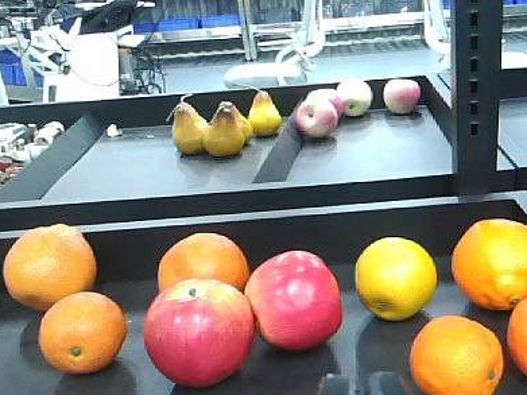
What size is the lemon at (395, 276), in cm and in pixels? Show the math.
Actual span ≈ 8.4 cm
Edge pixels: (395, 237), (395, 320)
Span in pixels = 320 - 237 = 83 px
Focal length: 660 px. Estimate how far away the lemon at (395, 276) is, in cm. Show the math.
Distance from the camera = focal length * actual span / span in pixels = 660 * 8.4 / 83 = 66.8 cm
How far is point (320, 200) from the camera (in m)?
0.914
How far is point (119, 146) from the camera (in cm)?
144.4
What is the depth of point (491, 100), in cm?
79.6
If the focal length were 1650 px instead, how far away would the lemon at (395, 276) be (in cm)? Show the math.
Distance from the camera = focal length * actual span / span in pixels = 1650 * 8.4 / 83 = 167.0 cm
